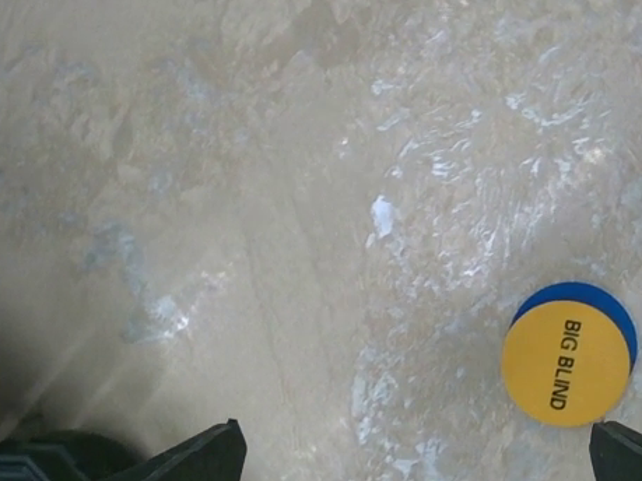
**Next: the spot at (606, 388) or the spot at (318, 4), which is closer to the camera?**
the spot at (606, 388)

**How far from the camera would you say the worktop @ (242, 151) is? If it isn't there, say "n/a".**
approximately 268 millimetres

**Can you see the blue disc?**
yep

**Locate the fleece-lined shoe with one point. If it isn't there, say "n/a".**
n/a

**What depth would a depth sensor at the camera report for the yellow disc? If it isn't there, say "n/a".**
approximately 214 millimetres

